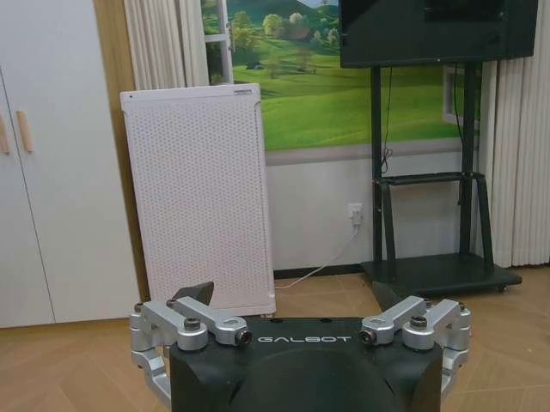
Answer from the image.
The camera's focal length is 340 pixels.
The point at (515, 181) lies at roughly 1.86 meters from the camera.
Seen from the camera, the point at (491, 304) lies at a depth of 1.60 meters.
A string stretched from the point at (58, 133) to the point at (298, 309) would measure 1.33 meters.
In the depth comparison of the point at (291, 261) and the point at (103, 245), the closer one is the point at (103, 245).
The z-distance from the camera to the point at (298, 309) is 1.69 meters.
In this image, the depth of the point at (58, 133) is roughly 1.37 meters.
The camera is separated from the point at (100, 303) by 1.53 meters.
